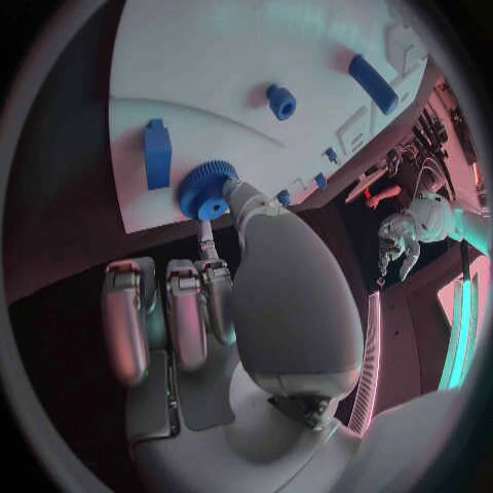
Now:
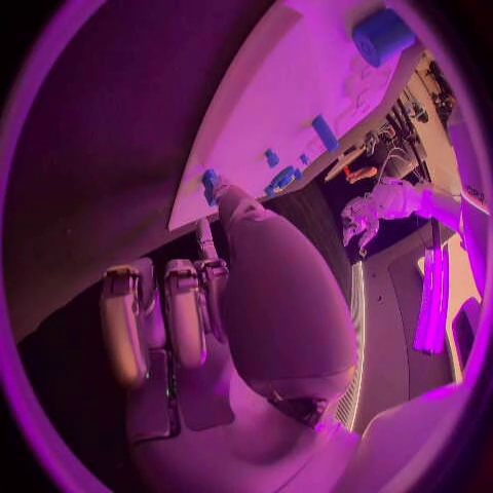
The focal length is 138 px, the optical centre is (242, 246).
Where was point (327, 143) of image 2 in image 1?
[378, 95]
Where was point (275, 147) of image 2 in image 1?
[289, 93]
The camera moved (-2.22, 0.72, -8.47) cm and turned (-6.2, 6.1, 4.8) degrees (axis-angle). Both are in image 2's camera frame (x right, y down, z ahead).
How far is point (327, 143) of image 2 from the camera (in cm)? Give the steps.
Same point in image 1: (378, 95)
Lens distortion: too large to triangulate
Estimated depth ~ 12.5 cm
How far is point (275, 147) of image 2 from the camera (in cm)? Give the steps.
Same point in image 1: (289, 93)
Lens distortion: too large to triangulate
Estimated depth ~ 14.1 cm
